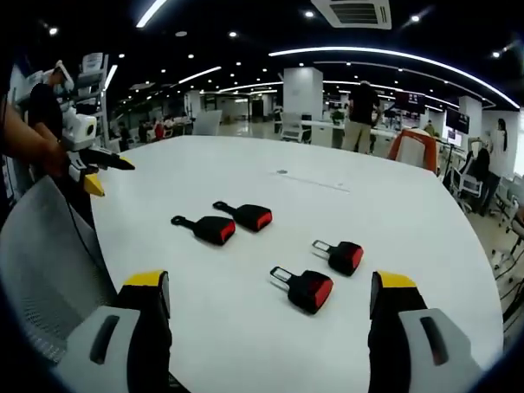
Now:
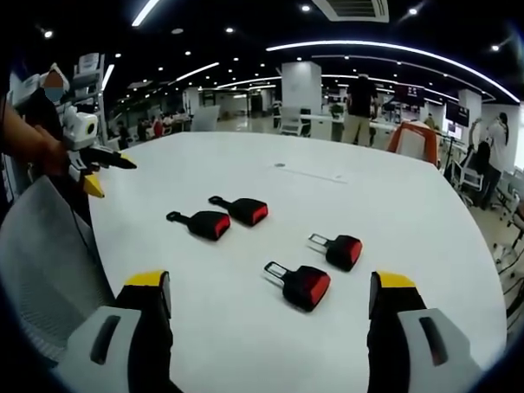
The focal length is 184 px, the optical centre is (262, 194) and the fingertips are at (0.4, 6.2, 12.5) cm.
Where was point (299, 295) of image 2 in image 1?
[304, 298]
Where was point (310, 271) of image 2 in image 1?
[314, 275]
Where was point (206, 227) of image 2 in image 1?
[212, 232]
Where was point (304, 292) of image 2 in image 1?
[308, 295]
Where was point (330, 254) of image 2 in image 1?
[332, 260]
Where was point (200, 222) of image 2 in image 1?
[205, 227]
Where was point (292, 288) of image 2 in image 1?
[297, 292]
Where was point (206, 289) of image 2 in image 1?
[212, 292]
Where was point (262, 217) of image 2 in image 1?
[266, 223]
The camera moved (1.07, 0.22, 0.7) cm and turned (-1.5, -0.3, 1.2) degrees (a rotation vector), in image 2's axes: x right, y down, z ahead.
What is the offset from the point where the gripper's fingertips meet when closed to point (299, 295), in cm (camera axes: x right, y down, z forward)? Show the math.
In image 1: (304, 298)
Lens distortion: too large to triangulate
Depth by eye ≈ 18.7 cm
Right of the camera ≈ 4.4 cm
Down from the camera ≈ 11.8 cm
Offset = (right, down, depth) − fingertips = (4.4, 11.8, 18.7) − (0.4, 6.2, 12.5) = (4.0, 5.6, 6.2) cm
Would the fingertips close on that exact spot? no
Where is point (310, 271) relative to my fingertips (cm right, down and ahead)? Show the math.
In image 1: (314, 275)
Lens distortion: small
Without the rotation = (314, 275) rotated by (1.5, 0.3, -1.2) degrees = (316, 268)
Shift in x = 316 − 310 = 6 px, too small to triangulate
Depth by eye ≈ 21.2 cm
Right of the camera ≈ 6.1 cm
Down from the camera ≈ 9.8 cm
Offset = (right, down, depth) − fingertips = (6.1, 9.8, 21.2) − (0.4, 6.2, 12.5) = (5.7, 3.6, 8.7) cm
Would the fingertips close on that exact spot? no
